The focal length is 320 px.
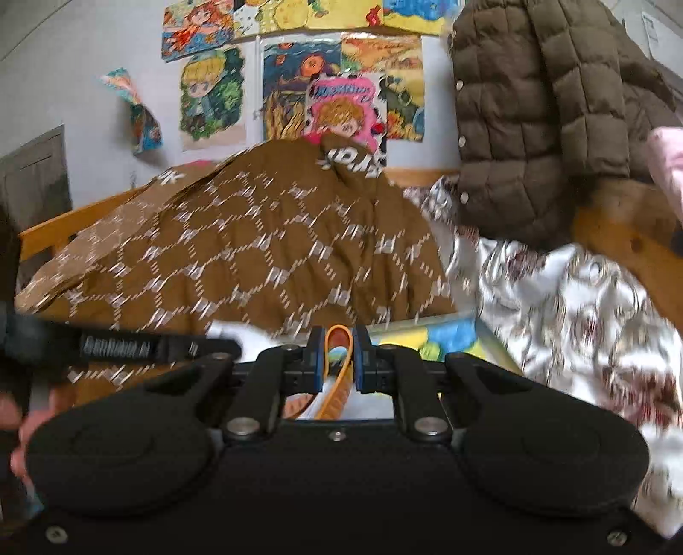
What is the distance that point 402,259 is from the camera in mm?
466

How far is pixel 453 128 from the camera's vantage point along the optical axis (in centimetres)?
93.7

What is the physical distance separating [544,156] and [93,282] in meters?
0.853

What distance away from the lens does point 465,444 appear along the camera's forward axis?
0.048 meters

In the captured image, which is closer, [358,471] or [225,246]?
[358,471]

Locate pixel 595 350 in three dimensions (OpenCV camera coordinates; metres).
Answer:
(0.346, 0.120, 0.312)

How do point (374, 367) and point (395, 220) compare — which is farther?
point (395, 220)

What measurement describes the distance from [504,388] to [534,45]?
68.6cm

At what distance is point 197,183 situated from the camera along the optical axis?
668 mm

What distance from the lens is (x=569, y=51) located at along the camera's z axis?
34.4 centimetres

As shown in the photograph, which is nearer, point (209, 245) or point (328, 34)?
point (209, 245)

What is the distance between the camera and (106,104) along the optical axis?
95.7 centimetres

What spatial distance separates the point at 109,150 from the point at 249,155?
85.8 centimetres

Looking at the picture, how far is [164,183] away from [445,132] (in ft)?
2.972

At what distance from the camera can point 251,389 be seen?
69 millimetres

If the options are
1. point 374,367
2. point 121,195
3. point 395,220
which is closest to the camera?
point 374,367

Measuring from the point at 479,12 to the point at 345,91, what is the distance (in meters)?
0.508

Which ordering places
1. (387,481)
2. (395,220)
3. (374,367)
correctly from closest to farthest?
1. (387,481)
2. (374,367)
3. (395,220)

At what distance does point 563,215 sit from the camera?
0.490m

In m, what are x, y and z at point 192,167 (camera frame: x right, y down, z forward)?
(-0.473, -0.303, 0.920)

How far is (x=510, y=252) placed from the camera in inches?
21.96

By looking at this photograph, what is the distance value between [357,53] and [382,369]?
1.049 metres

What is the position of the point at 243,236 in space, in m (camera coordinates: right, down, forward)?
(-0.162, -0.042, 0.525)
